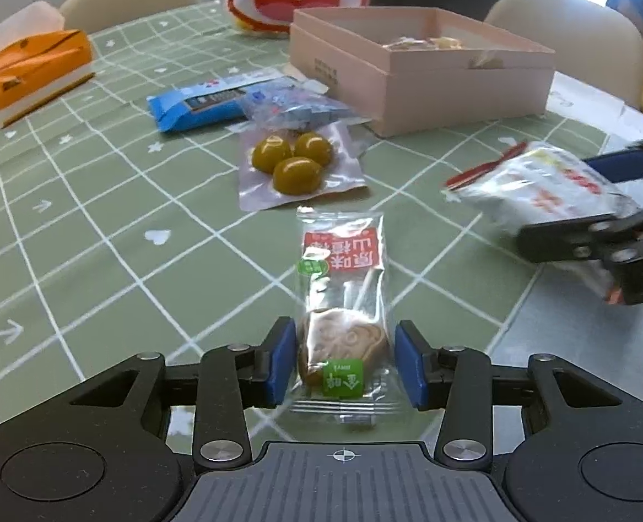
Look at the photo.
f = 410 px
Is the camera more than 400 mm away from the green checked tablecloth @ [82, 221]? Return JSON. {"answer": false}
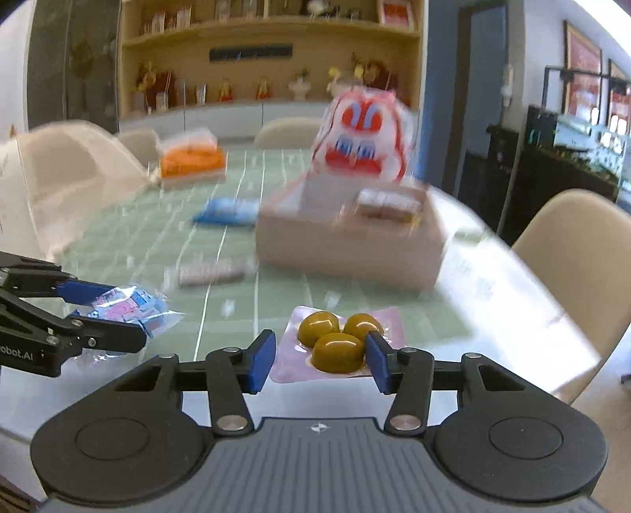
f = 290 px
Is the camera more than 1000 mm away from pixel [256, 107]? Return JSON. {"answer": true}
